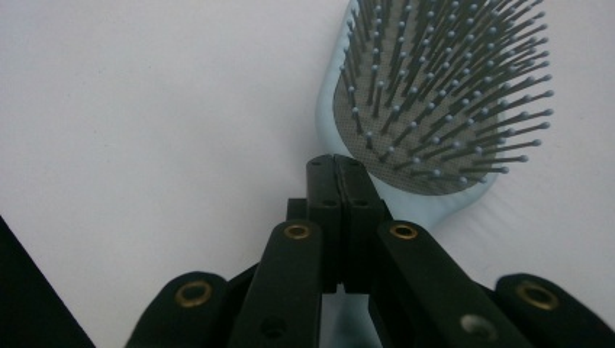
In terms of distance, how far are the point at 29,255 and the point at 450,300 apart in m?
0.132

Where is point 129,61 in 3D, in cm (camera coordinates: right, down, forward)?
(-7.9, -5.0, 14.0)

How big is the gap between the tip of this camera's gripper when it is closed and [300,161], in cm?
2.1

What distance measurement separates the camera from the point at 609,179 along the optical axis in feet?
0.426

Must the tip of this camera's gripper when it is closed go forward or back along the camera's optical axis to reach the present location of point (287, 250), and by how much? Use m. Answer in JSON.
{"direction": "back", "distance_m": 0.047}

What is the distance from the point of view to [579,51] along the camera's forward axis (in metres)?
0.157

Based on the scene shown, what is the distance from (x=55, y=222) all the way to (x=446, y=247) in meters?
0.141

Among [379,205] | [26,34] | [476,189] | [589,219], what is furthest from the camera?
[26,34]

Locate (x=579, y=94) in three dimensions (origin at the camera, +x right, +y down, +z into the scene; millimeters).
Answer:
(127, -37, 146)

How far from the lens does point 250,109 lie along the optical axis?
134mm

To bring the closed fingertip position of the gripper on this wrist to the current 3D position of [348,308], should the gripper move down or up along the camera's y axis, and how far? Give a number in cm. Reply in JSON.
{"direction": "down", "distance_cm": 3.2}

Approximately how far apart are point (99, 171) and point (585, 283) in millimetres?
185

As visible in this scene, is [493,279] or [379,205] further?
[493,279]

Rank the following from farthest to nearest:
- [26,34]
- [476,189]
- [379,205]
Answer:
[26,34]
[476,189]
[379,205]

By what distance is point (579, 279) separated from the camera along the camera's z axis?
11.4cm

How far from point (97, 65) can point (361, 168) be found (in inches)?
4.97

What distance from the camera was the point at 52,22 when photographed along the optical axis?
146mm

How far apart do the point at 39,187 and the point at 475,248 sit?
0.163m

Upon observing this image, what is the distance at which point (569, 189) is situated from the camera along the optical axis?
12.7 centimetres

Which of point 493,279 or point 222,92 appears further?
point 222,92

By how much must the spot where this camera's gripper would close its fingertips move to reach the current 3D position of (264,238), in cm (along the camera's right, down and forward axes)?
(-2.4, 1.7, 0.2)

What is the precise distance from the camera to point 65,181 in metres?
0.118

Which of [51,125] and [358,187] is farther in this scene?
[51,125]

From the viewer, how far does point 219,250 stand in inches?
4.39

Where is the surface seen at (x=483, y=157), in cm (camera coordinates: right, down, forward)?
(5.5, -0.5, 9.7)

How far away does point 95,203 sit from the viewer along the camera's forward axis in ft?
0.379

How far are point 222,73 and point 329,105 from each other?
0.063 metres
